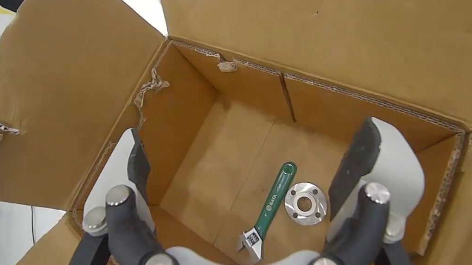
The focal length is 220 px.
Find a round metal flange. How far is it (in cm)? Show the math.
Position in the image: (305, 204)
Edges: (305, 182), (305, 225)
Span in the image = 225 - 182 = 43 px
True span ≈ 5.6 cm
Depth = focal length × true span / span in the image = 220 × 5.6 / 43 = 28.7 cm
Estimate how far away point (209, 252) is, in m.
0.31
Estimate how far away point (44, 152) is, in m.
0.21
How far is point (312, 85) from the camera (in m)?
0.19
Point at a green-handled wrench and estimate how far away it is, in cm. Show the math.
Position in the image: (271, 204)
Edges: (249, 252), (284, 164)
Span in the image = √((284 - 249)² + (252 - 164)²) = 95 px
True span ≈ 13.1 cm
Depth = focal length × true span / span in the image = 220 × 13.1 / 95 = 30.3 cm
